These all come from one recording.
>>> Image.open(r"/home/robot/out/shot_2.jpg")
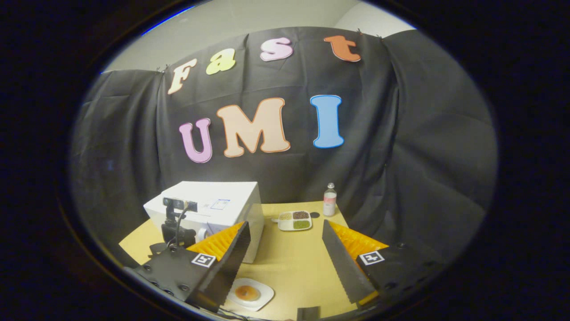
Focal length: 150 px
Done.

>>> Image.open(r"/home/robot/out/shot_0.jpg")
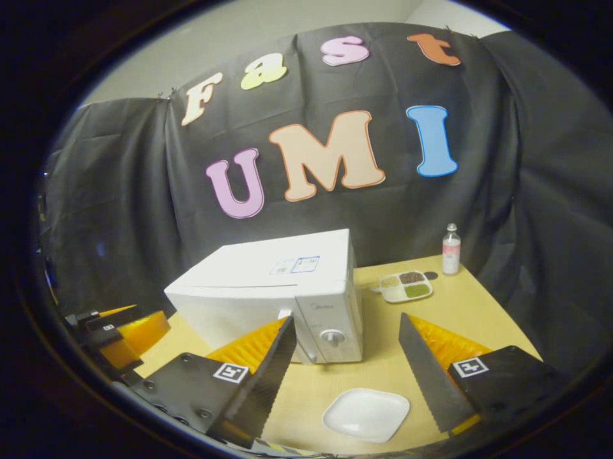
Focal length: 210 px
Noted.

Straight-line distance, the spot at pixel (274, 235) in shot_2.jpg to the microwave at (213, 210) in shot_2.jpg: 12.4 inches.
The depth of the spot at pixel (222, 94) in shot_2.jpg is 25.7 inches.
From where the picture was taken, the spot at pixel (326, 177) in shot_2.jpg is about 29.1 inches away.
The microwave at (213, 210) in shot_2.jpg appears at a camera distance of 14.6 inches.
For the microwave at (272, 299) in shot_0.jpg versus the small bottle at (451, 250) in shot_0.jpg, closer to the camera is the microwave.
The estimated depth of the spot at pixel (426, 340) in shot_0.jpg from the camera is 3.4 inches.
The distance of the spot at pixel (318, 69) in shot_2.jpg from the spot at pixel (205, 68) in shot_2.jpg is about 28.2 inches.
